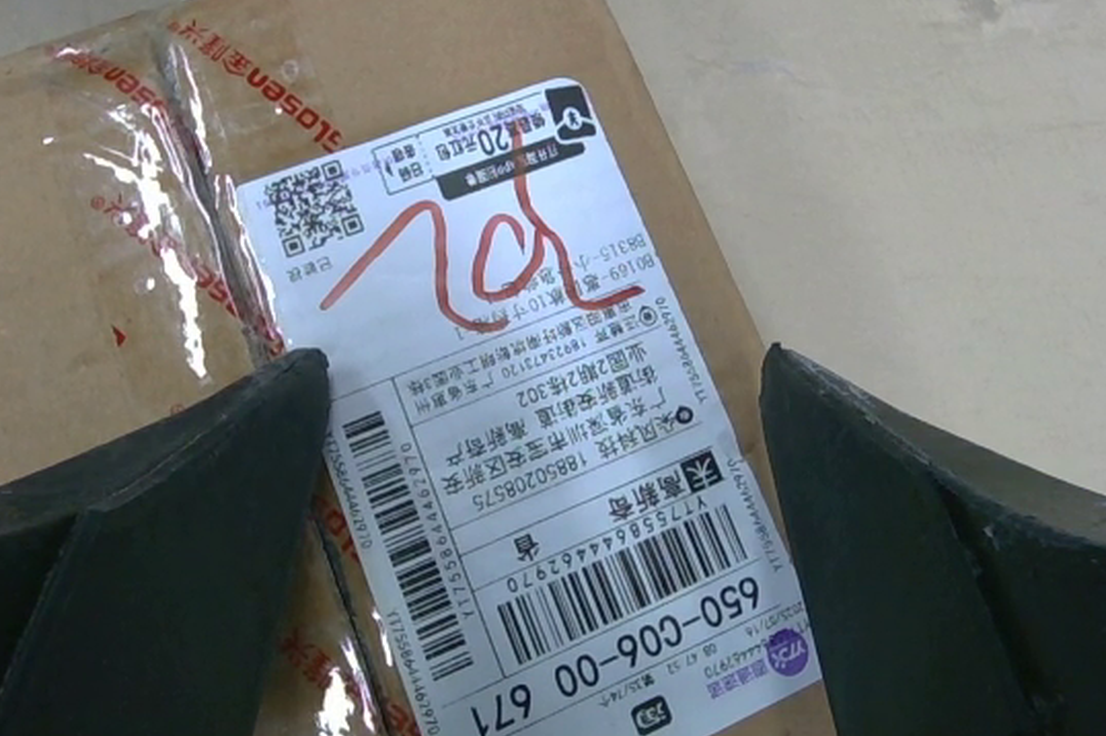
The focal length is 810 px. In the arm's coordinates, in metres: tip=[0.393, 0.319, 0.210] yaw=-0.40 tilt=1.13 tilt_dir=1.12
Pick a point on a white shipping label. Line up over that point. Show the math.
White shipping label: at (582, 576)
Spot straight below the gripper: (533, 376)
Error right in the image ≈ 0.010 m
Error up in the image ≈ -0.038 m
Image right, in the arm's axes = (cos(yaw), sin(yaw)) = (cos(-0.40), sin(-0.40)) = (0.921, -0.389)
Image up, in the arm's axes = (-sin(yaw), cos(yaw)) = (0.389, 0.921)
Move = error right × image right + error up × image up = 0.010 × (0.921, -0.389) + (-0.038) × (0.389, 0.921) = (-0.006, -0.039) m
New position = tip + move = (0.393, 0.319) + (-0.006, -0.039) = (0.387, 0.280) m
Distance to move = √((-0.006)² + (-0.039)²) = 0.039 m
Already lined up (within 0.02 m)? 0.039 ≥ 0.02, so no
